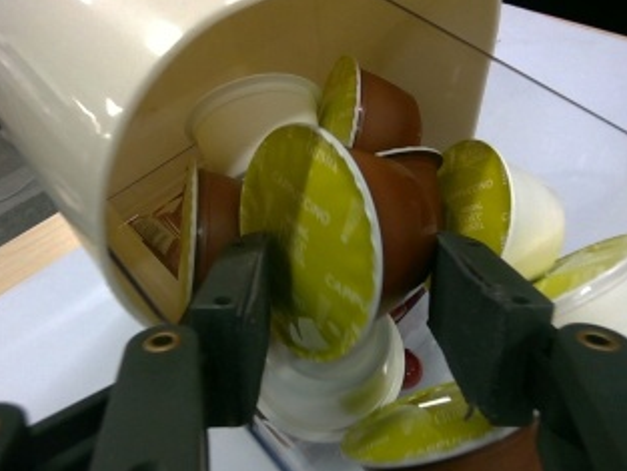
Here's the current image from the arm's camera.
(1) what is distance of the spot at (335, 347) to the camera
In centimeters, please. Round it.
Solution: roughly 9 cm
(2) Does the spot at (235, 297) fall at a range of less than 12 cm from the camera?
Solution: yep
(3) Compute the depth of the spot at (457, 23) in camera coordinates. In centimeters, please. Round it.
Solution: roughly 13 cm
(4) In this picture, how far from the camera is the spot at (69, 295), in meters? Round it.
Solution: roughly 0.31 m
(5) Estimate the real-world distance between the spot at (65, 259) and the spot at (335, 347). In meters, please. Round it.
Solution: roughly 0.31 m
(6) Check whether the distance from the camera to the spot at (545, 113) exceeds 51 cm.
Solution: nope
